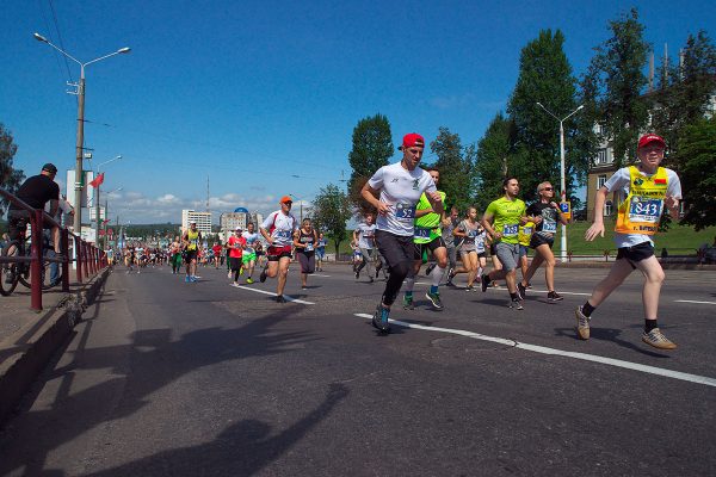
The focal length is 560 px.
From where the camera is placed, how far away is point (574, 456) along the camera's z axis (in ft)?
8.09

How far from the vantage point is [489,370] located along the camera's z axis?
4.00m

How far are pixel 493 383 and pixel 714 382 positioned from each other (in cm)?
137

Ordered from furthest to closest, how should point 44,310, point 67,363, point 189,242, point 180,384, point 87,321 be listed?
1. point 189,242
2. point 87,321
3. point 44,310
4. point 67,363
5. point 180,384

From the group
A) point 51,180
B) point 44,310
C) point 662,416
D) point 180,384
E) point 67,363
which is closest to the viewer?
point 662,416

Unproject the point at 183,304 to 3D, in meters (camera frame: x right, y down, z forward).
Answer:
(-3.03, 1.15, 9.76)

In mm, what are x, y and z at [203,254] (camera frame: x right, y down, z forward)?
(-15156, 1580, 55125)

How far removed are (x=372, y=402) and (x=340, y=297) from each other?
6.77 metres

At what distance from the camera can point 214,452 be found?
8.75ft

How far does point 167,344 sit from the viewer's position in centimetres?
563

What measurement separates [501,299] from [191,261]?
38.7 feet

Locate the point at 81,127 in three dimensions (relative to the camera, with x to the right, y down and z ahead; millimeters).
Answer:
(-13869, -5602, 28219)

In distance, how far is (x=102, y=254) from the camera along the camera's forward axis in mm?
28875

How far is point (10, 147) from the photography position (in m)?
56.8

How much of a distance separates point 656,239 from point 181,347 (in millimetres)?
58051

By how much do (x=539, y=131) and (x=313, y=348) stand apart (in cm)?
5181

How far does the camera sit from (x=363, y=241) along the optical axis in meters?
16.5

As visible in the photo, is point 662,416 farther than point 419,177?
No

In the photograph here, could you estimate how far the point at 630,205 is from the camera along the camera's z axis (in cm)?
493

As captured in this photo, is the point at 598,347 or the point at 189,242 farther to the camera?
the point at 189,242

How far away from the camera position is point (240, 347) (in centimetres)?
526

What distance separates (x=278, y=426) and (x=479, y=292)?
27.0 ft
